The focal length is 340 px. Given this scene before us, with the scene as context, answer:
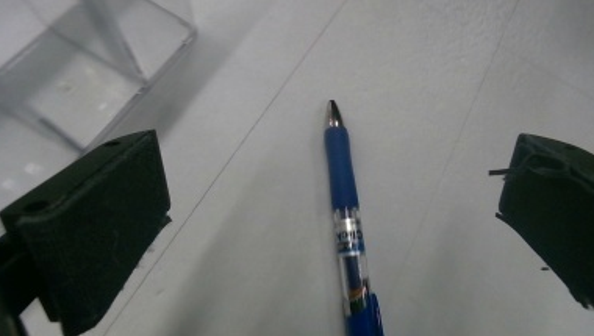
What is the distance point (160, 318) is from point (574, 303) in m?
0.185

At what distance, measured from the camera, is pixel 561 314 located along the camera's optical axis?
0.490ft

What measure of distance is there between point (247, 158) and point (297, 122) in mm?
31

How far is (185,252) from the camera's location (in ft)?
0.467

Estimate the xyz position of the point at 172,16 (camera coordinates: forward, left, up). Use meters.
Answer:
(0.182, 0.065, 0.080)

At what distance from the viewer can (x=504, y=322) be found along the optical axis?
145 millimetres

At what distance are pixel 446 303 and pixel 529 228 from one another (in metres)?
0.088

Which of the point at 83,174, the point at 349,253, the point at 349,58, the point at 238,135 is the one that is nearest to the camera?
the point at 83,174

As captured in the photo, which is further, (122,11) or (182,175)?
(122,11)

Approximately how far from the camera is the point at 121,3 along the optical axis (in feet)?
0.596

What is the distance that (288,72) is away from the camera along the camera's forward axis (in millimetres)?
178

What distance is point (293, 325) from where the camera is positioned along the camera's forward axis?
136 millimetres

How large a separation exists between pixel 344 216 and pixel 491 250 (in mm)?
75

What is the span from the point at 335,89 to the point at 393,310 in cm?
11.0

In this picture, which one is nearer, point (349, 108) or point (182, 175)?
point (182, 175)

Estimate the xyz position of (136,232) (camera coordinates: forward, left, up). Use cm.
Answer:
(7.6, 3.5, -1.4)

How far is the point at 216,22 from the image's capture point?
0.184m

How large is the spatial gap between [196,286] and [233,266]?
17 millimetres

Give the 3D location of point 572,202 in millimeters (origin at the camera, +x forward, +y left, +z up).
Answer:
(63, -54, -7)

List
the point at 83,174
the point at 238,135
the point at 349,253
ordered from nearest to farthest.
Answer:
the point at 83,174 < the point at 349,253 < the point at 238,135

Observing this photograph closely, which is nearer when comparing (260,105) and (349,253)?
(349,253)

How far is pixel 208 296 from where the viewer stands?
137mm

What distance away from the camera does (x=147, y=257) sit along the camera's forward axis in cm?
14.0
